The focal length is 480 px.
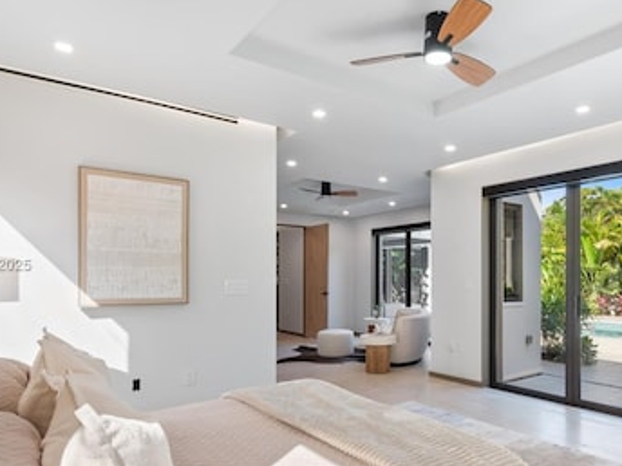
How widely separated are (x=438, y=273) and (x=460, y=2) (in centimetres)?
400

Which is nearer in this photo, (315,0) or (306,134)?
(315,0)

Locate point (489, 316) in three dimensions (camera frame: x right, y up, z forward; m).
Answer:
(2.04, -0.96, 5.11)

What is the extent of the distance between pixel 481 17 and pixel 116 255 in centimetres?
303

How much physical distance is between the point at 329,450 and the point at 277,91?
2.56 meters

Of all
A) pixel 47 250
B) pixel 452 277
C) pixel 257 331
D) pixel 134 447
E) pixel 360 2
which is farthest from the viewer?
pixel 452 277

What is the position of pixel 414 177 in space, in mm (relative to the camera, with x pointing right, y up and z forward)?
(1397, 707, 6156)

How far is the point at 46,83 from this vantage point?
3753 mm

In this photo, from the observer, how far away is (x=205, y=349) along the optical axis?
415 cm

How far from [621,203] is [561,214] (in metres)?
0.59

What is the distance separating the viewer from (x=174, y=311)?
4.06m

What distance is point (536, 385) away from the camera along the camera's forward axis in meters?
4.66

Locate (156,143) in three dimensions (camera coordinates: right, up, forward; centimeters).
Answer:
(-119, 70, 409)

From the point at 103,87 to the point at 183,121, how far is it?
0.67 meters

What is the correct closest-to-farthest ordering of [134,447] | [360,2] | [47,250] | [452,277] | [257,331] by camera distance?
[134,447]
[360,2]
[47,250]
[257,331]
[452,277]

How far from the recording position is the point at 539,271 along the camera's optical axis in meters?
4.73

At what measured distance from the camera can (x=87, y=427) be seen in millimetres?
1151

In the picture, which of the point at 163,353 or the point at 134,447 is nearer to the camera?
the point at 134,447

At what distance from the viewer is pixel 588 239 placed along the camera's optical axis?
13.8 ft

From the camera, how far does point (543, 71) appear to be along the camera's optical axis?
3.04 m

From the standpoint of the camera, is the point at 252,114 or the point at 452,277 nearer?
the point at 252,114

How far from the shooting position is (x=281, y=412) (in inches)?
83.6

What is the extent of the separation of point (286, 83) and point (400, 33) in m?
0.87
